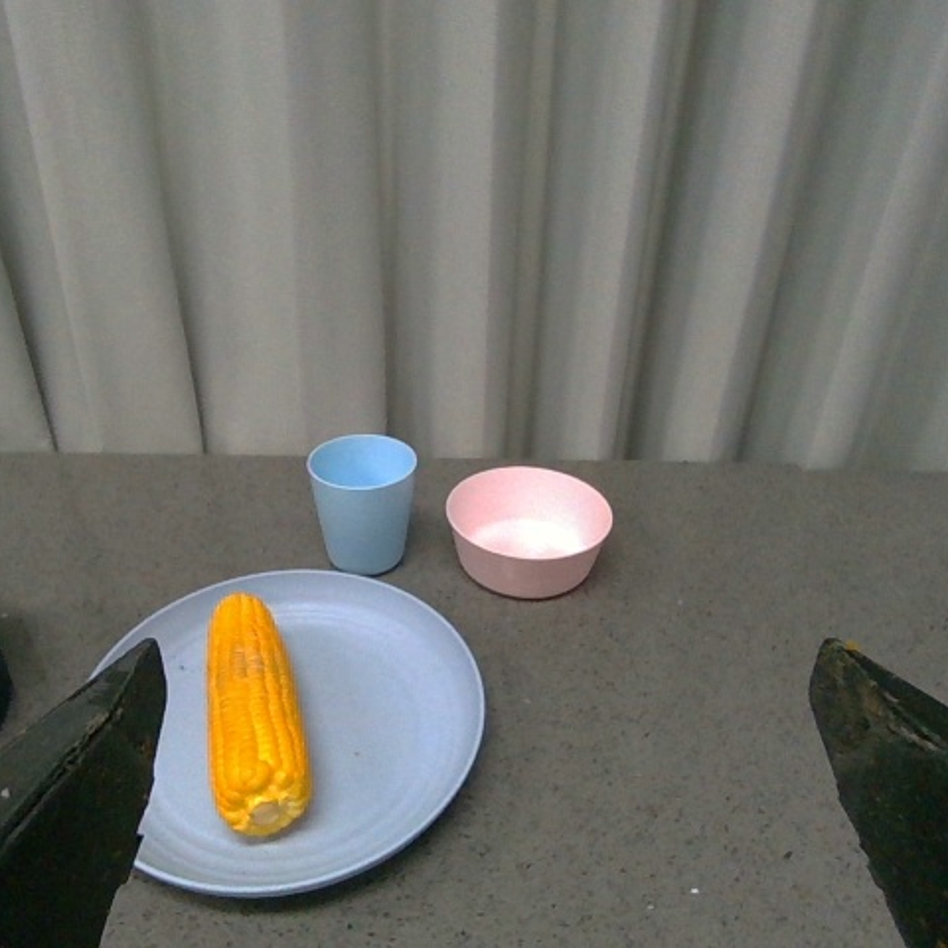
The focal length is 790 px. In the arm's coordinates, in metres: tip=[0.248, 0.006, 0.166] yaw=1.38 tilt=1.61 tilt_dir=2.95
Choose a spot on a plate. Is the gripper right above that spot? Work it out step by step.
Plate: pixel (388, 692)
Where the gripper would land: below the picture
Offset right in the picture ≈ -0.026 m
Offset up in the picture ≈ 0.278 m
Picture right, in the arm's axes = (cos(yaw), sin(yaw)) = (cos(1.38), sin(1.38)) = (0.190, 0.982)
Picture up, in the arm's axes = (-sin(yaw), cos(yaw)) = (-0.982, 0.190)
Move = offset right * picture right + offset up * picture up = -0.026 * (0.190, 0.982) + 0.278 * (-0.982, 0.190) = (-0.278, 0.027) m
Target = tip + move = (0.248, 0.006) + (-0.278, 0.027) = (-0.030, 0.033) m
Distance to move = sqrt((-0.278)^2 + 0.027^2) = 0.279 m
Lined up (within 0.02 m)? 0.279 >= 0.02, so no
